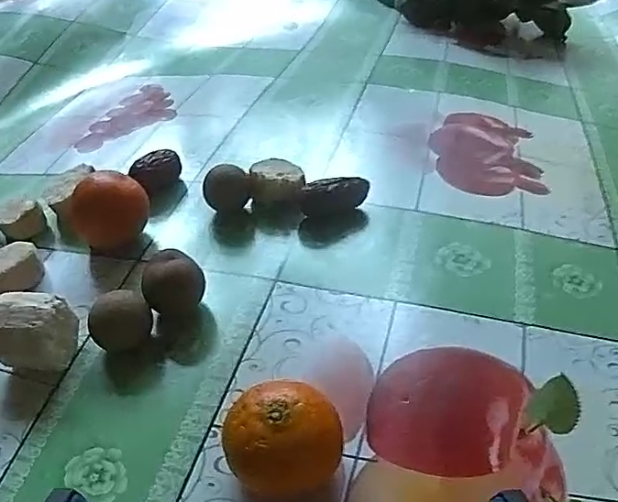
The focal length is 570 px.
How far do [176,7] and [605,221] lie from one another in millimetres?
398

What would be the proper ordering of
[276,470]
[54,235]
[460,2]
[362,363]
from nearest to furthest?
[276,470] → [362,363] → [54,235] → [460,2]

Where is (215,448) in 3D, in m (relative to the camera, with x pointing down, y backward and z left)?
(0.060, -0.165, 0.029)

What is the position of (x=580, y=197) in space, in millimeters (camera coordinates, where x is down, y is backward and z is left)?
(-32, -268, -139)

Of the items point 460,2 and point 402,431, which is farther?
point 460,2

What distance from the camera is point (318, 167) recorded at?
28.6cm

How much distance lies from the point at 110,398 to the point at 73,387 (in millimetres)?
16

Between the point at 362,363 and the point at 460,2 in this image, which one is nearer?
the point at 362,363

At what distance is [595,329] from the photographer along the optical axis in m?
0.199

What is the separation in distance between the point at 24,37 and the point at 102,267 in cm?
31.4

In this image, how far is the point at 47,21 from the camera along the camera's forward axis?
0.434 meters

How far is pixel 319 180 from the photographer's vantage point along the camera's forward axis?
0.249 m

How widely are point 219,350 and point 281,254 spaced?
55mm

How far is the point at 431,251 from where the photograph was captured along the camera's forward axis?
0.234m

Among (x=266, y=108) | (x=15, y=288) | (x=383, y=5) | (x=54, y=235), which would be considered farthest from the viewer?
(x=383, y=5)

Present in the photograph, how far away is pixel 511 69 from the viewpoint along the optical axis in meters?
0.401

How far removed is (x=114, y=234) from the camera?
22.7 cm

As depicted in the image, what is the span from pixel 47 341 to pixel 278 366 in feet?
0.265

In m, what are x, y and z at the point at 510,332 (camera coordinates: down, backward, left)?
(0.028, -0.199, -0.075)

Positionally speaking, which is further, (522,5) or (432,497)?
(522,5)

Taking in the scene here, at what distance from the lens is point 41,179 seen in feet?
0.966

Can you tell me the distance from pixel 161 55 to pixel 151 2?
93 millimetres

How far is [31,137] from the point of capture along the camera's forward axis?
1.102ft
